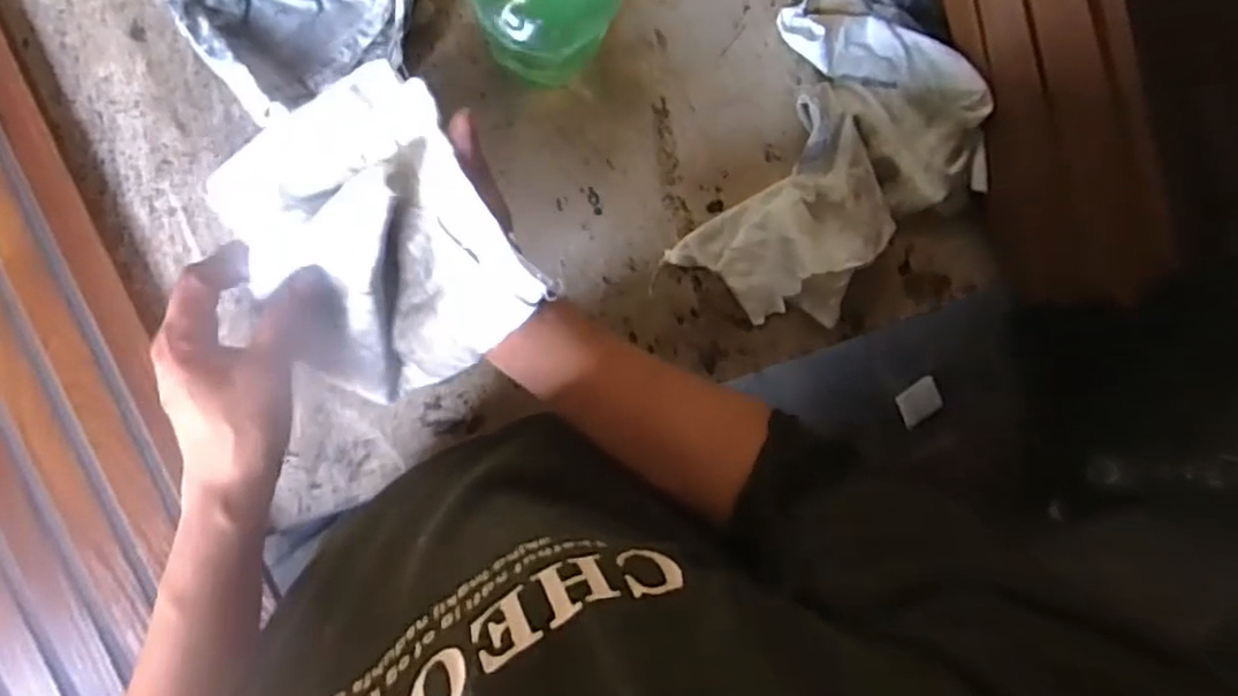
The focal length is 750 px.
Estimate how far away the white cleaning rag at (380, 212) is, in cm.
39.2
